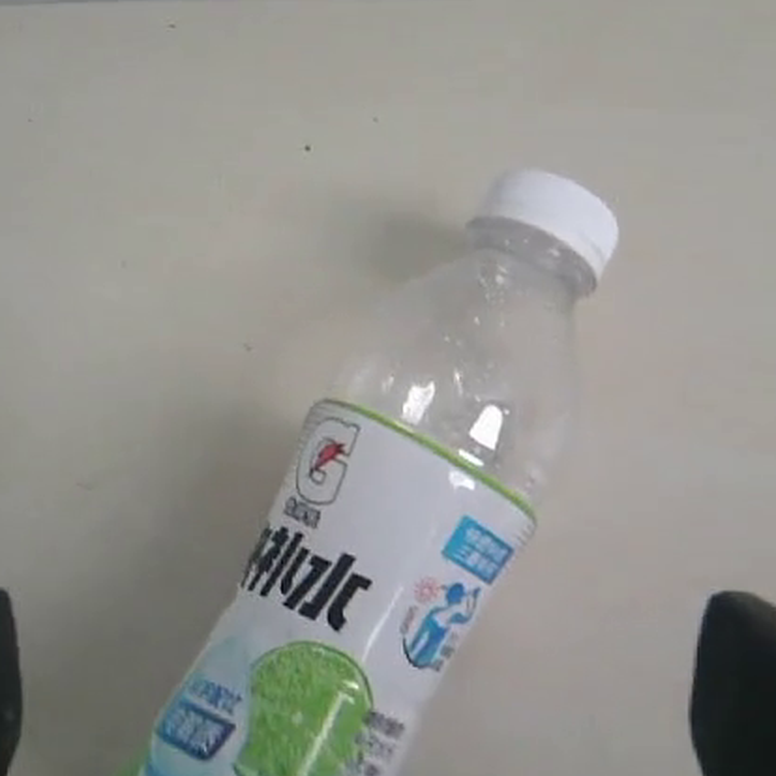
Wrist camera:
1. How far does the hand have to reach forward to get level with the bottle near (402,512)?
10.3 cm more.
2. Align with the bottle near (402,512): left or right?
I'd say right.
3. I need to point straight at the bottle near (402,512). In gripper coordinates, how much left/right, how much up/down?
Shift 1.3 cm to the right and 3.4 cm down.
